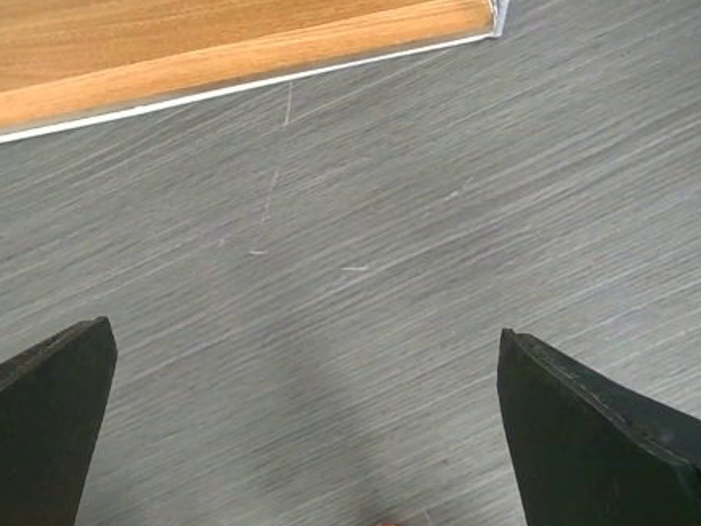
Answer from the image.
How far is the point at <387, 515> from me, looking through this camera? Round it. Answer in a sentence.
I'd estimate 30 centimetres.
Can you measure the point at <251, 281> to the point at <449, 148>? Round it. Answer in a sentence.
The distance is about 12 centimetres.
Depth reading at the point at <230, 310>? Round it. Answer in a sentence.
It's roughly 33 centimetres from the lens.
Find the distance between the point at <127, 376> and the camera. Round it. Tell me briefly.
Roughly 32 centimetres from the viewpoint.
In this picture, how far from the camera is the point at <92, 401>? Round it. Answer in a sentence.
It's about 14 centimetres away.
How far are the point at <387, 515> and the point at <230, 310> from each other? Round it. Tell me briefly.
Roughly 12 centimetres in a straight line.
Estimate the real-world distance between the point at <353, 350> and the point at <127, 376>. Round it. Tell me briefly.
Just about 11 centimetres.
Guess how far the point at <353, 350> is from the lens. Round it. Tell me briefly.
32 centimetres or so.
